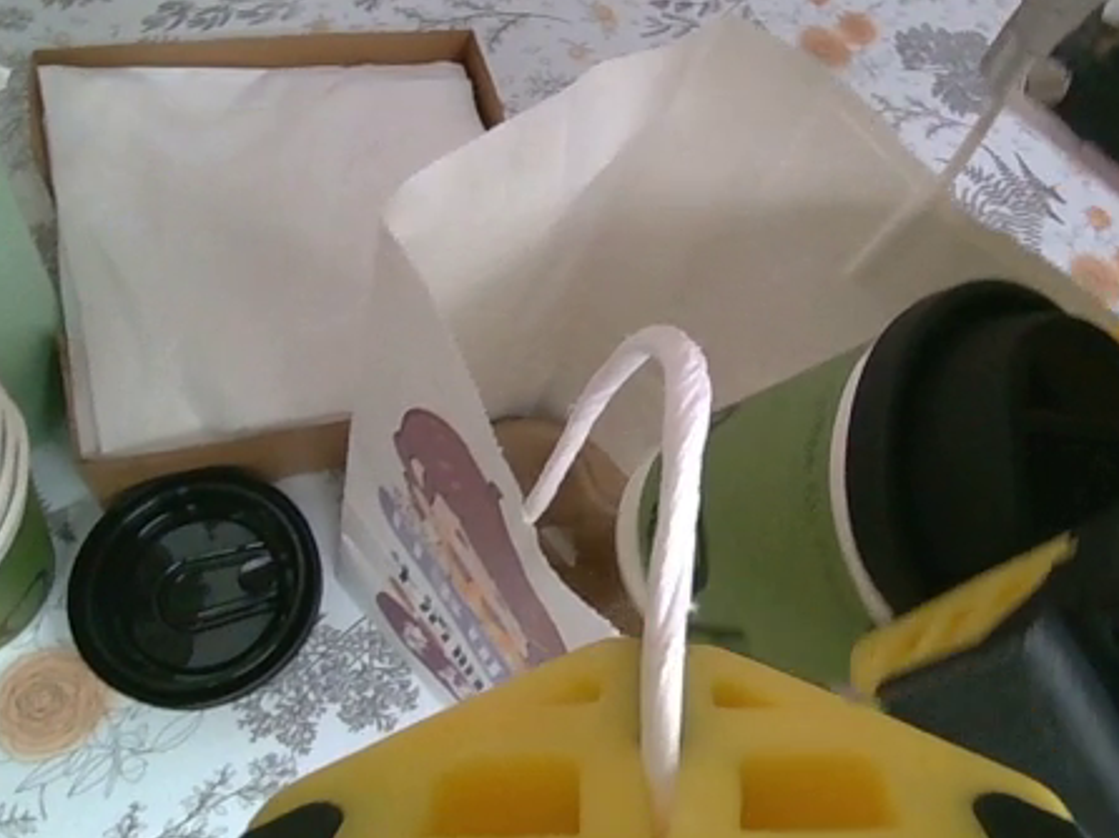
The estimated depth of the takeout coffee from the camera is 0.168 m.
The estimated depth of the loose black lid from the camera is 0.384 m.
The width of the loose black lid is 0.090 m.
